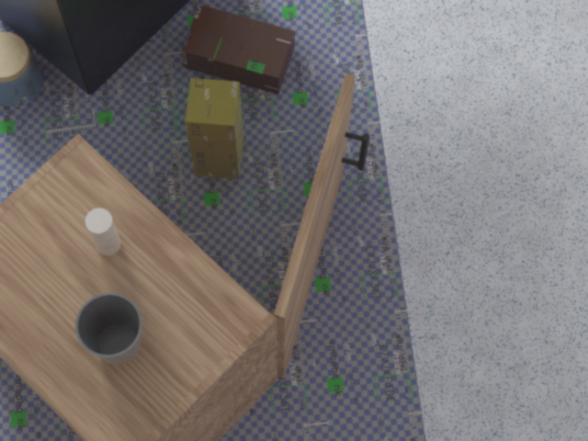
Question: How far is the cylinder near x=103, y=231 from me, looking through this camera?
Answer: 4.9 feet

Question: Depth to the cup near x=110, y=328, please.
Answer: 5.1 feet

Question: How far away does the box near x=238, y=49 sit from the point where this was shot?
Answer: 6.6 feet

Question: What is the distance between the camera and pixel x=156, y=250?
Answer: 5.2 feet

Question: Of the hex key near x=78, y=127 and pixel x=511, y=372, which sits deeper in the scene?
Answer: pixel x=511, y=372

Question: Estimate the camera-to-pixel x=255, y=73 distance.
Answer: 6.5 feet

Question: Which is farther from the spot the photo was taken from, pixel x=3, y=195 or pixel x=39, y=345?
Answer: pixel x=3, y=195

